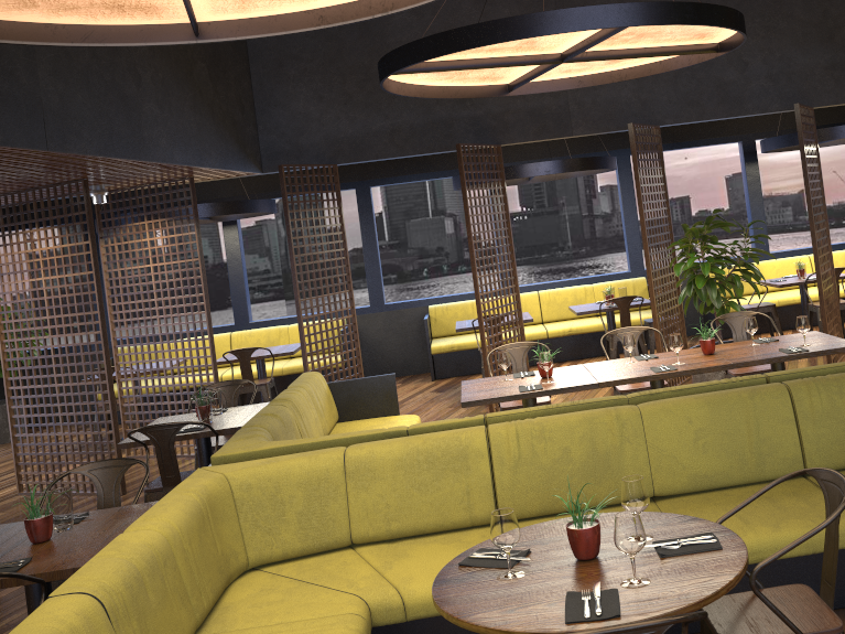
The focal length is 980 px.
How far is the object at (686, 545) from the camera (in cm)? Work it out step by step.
Opposite edges: (654, 549), (718, 540)
Physical span ~ 21.0 cm
Span in pixels = sqrt((718 - 654)**2 + (549 - 540)**2) = 65 px
Depth = focal length * physical span / span in pixels = 980 * 21.0 / 65 = 316.6 cm
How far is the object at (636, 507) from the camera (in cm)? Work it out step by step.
Opposite edges: (636, 474), (636, 535)
Physical span ~ 20.5 cm
Span in pixels = 535 - 474 = 61 px
Depth = focal length * physical span / span in pixels = 980 * 20.5 / 61 = 329.3 cm
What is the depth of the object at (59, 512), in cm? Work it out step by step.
Opposite edges: (58, 488), (66, 530)
Physical span ~ 18.9 cm
Span in pixels = sqrt((66 - 58)**2 + (530 - 488)**2) = 43 px
Depth = focal length * physical span / span in pixels = 980 * 18.9 / 43 = 430.7 cm
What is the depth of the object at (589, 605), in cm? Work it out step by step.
Opposite edges: (565, 605), (620, 605)
Physical span ~ 15.8 cm
Span in pixels = 620 - 565 = 55 px
Depth = focal length * physical span / span in pixels = 980 * 15.8 / 55 = 281.5 cm
